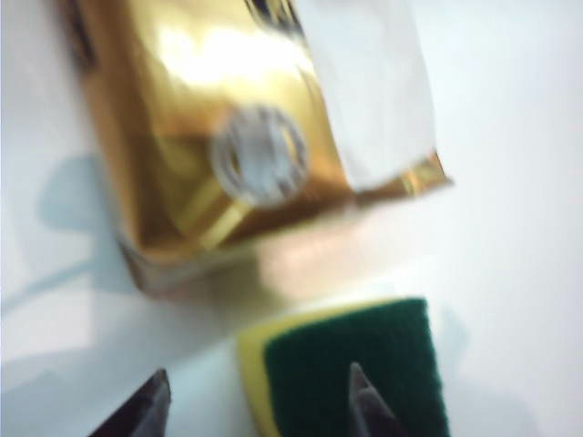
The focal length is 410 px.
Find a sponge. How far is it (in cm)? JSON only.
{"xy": [296, 359], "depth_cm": 12.9}
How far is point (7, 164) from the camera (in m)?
0.126
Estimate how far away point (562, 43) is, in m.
0.311
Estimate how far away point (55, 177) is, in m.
0.131
